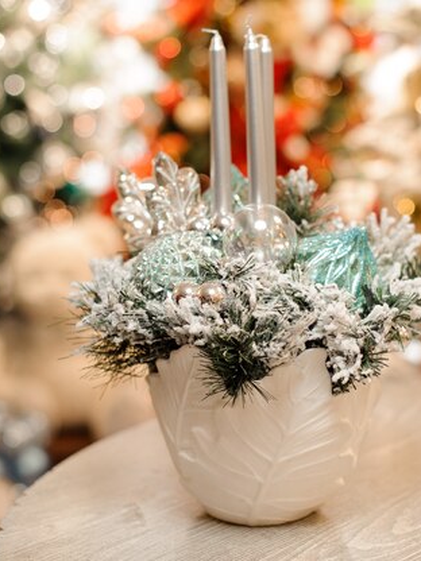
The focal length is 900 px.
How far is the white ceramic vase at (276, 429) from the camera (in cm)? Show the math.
Edges: (149, 393), (377, 393)
Actual span ≈ 22.7 cm
Span in the image = 377 − 149 = 228 px
Distance from the camera = focal length × actual span ÷ span in the image = 900 × 22.7 ÷ 228 = 89.6 cm
